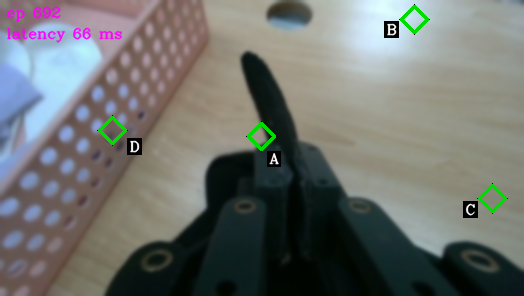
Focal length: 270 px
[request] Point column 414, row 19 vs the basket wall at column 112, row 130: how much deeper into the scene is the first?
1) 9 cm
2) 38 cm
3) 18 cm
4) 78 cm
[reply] 1
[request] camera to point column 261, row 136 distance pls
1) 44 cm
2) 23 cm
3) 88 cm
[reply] 2
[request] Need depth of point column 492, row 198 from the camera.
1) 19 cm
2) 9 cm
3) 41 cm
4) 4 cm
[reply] 1
